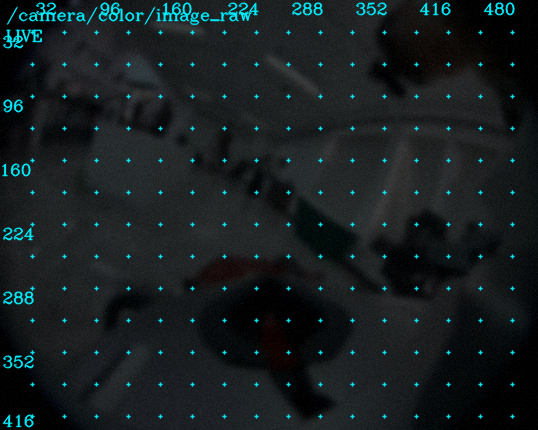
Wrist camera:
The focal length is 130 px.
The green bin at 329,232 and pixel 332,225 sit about 0.10 m from each other.
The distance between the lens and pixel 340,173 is 2.57 m.
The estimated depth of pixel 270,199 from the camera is 3.75 m.
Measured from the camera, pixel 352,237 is 1.38 m away.
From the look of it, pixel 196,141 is 4.72 m from the camera.
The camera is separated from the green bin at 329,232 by 1.51 m.
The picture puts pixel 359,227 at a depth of 1.75 m.
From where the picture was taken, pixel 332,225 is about 1.48 m away.
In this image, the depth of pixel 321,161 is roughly 3.05 m.
